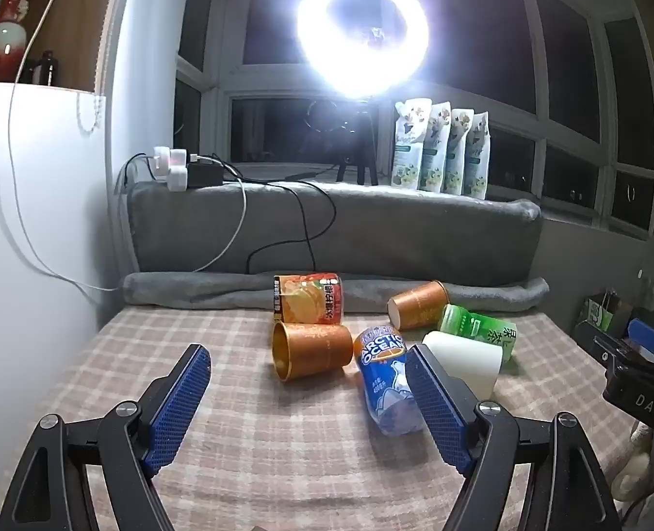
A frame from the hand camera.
Seen from the camera, the spot at pixel (328, 353) lies at a depth of 0.32 m.
Depth comparison of the orange juice bottle at (309, 297) and the blue Arctic Ocean bottle at (387, 378): the farther is the orange juice bottle.
The z-distance from the camera to the spot at pixel (322, 135) is 1.17 m.
Depth comparison of the spot at pixel (101, 311) and the spot at pixel (402, 493): the farther is the spot at pixel (101, 311).
